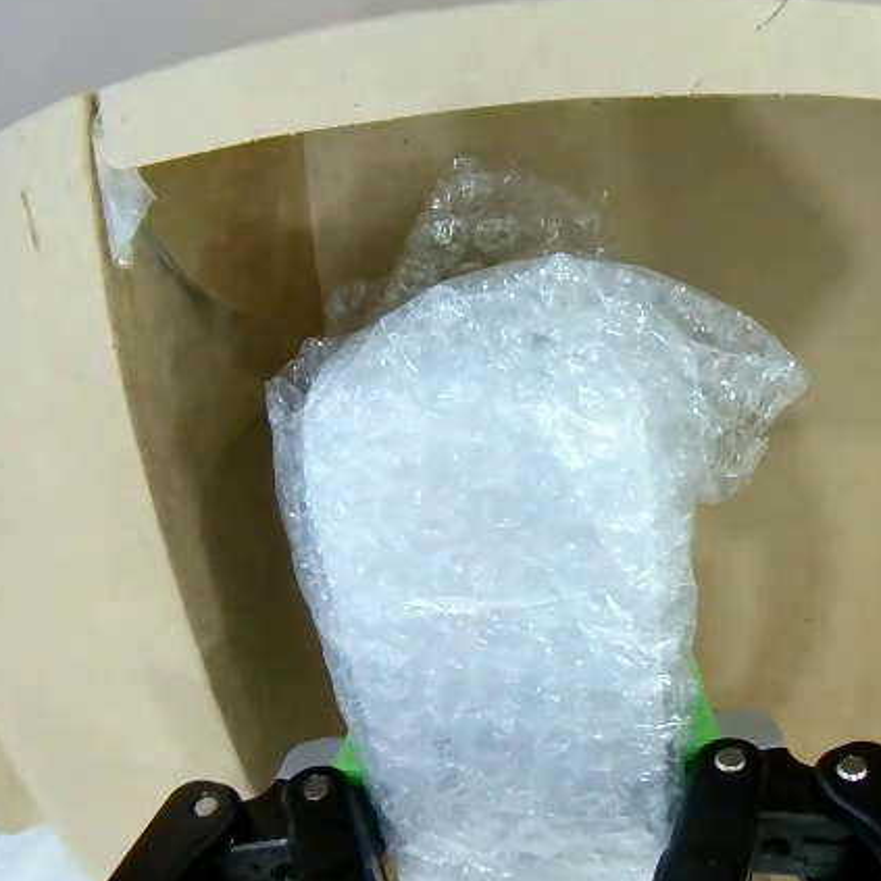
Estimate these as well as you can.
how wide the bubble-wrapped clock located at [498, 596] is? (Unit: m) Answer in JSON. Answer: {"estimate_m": 0.058}
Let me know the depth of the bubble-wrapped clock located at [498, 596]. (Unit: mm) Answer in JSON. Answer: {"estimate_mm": 96}
